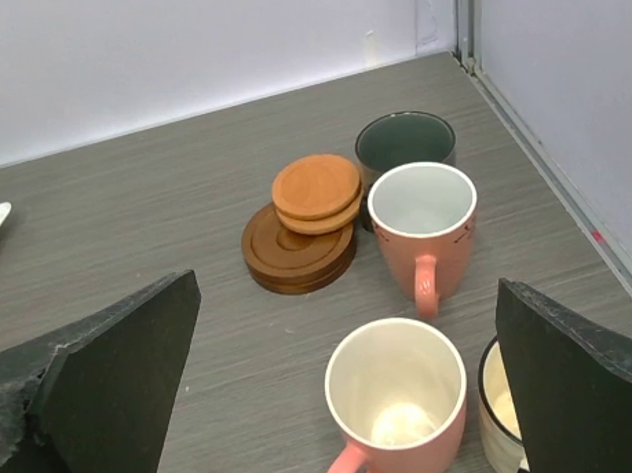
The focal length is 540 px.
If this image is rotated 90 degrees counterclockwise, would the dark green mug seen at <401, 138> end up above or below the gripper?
above
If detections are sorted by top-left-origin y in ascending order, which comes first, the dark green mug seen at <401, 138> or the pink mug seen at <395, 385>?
the dark green mug
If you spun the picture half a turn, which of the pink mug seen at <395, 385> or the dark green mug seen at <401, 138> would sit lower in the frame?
the dark green mug
